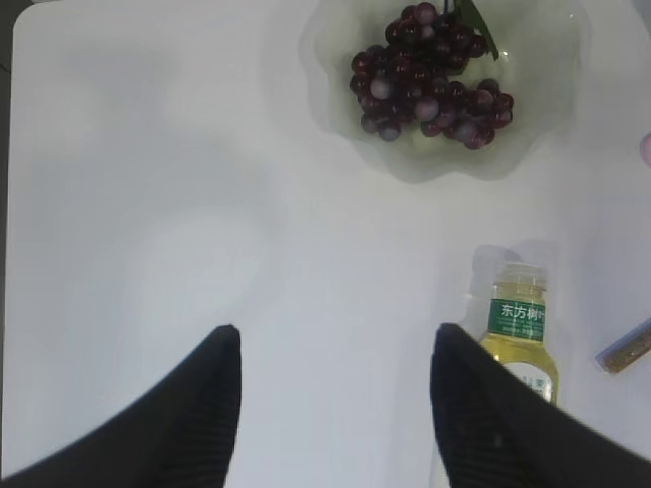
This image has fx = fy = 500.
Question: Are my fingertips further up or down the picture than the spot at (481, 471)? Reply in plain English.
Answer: The fingertips are further up in the picture.

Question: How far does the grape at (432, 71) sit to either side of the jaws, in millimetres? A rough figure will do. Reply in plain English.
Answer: I'd say 82 mm to the right.

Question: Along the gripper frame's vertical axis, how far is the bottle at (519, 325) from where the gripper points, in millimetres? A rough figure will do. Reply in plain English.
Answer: Shift 133 mm down.

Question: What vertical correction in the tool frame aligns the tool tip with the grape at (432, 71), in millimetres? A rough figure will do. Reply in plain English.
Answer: It's 45 mm up in the gripper's frame.

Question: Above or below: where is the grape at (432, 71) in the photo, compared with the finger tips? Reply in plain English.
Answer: In the photo, the grape at (432, 71) is above the finger tips.

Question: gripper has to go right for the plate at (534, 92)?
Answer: Yep.

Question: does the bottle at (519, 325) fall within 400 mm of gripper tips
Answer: Yep.

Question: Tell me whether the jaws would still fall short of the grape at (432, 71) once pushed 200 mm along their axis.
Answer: Yep.

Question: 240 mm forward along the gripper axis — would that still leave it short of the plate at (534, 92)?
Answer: Yep.

